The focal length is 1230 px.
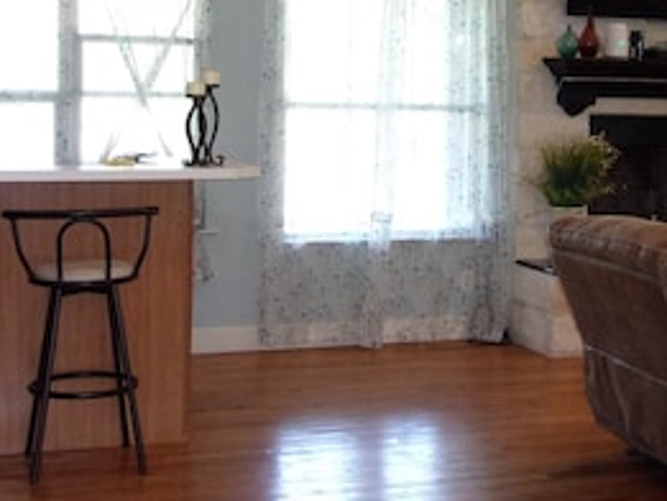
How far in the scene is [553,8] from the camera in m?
6.91

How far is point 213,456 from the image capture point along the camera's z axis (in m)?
4.87

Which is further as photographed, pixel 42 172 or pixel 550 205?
pixel 550 205

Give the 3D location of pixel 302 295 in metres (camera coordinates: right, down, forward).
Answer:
(-0.16, 0.24, 6.87)

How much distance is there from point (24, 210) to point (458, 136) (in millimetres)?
2843

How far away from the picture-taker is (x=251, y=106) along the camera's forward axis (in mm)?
6708

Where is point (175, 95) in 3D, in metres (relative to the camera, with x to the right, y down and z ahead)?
(-0.82, -0.81, 6.57)

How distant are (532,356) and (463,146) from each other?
1.24m

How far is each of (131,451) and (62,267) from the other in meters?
0.81

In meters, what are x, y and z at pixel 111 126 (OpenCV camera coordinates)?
(-1.13, -0.64, 6.53)

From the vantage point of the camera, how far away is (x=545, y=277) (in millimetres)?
6623

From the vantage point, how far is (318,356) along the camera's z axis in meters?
6.69

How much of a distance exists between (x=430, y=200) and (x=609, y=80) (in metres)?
1.23

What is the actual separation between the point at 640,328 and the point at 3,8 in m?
3.80

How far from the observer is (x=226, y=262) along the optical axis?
6.78 metres

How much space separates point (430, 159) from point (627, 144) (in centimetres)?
128

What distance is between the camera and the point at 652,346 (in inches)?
160

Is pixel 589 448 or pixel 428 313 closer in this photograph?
pixel 589 448

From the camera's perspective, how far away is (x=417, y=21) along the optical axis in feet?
22.3

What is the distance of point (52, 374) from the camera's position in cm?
477

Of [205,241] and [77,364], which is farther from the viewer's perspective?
[205,241]
